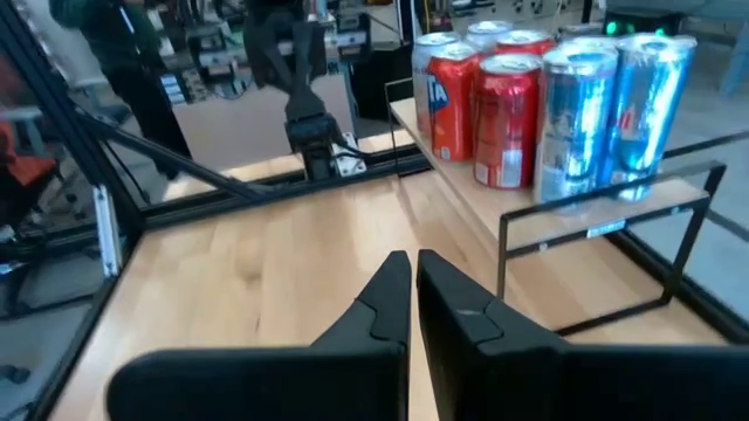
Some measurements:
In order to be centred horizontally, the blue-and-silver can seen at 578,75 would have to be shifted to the left.
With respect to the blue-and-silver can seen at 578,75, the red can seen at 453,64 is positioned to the left in the frame.
